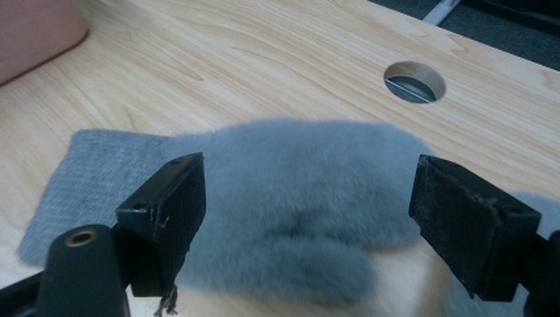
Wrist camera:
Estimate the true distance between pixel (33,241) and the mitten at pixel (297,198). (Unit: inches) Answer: 4.8 inches.
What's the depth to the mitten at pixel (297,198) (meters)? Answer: 0.147 meters.
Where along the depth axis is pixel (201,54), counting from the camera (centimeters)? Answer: 25.1 centimeters.
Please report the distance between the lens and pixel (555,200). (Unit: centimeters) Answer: 17.8 centimeters.
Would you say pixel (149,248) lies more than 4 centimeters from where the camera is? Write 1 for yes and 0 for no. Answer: 1
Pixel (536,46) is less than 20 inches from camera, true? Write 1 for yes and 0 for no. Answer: 0
